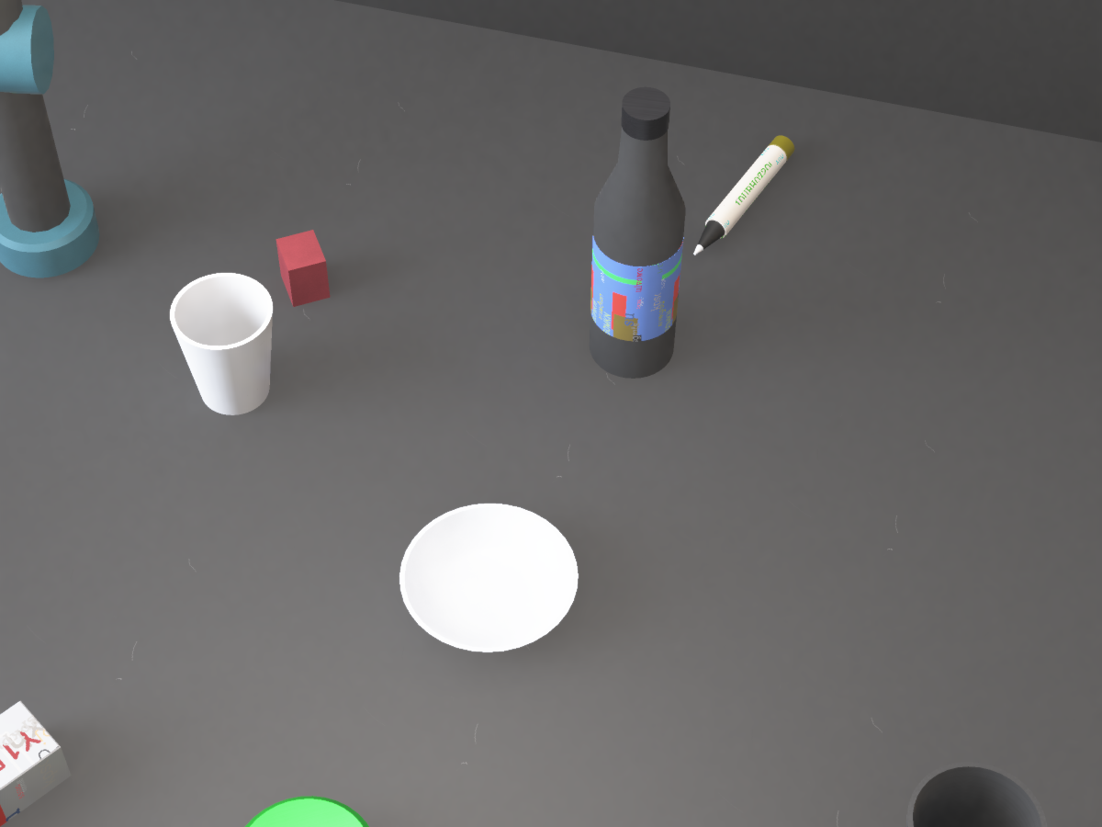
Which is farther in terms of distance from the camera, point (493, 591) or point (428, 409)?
point (428, 409)

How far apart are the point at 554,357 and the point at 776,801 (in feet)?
1.215

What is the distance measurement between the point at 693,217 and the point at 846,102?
0.178 meters

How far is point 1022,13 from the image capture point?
1.491 m

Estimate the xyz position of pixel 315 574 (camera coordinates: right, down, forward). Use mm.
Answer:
(-152, 104, 1309)

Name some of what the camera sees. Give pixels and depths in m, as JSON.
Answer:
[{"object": "cup", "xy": [226, 322], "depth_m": 1.389}, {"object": "bottle", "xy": [637, 246], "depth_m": 1.309}]

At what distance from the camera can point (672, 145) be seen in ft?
5.113

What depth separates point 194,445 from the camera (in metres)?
1.374

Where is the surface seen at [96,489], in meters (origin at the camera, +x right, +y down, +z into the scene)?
(-0.303, 0.051, 1.350)

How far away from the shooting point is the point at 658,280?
1339mm

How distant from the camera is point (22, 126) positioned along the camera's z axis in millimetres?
1371

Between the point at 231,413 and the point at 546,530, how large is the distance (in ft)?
0.800

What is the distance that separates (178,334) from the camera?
1.327 m

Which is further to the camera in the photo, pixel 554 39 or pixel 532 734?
pixel 554 39

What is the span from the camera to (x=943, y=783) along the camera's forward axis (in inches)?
43.88

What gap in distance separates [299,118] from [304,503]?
370 millimetres

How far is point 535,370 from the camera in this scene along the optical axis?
1417 mm

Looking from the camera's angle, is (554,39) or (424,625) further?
(554,39)
